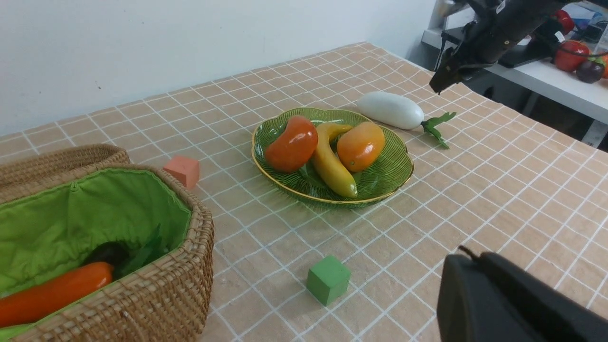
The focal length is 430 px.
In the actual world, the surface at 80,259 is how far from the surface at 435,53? 136.2cm
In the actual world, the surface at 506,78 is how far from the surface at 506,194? 68.2cm
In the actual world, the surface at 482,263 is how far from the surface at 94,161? 52.3cm
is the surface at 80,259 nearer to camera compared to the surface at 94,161 Yes
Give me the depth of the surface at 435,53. 150.9cm
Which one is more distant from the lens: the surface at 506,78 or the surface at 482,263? The surface at 506,78
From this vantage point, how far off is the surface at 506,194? 72.7cm
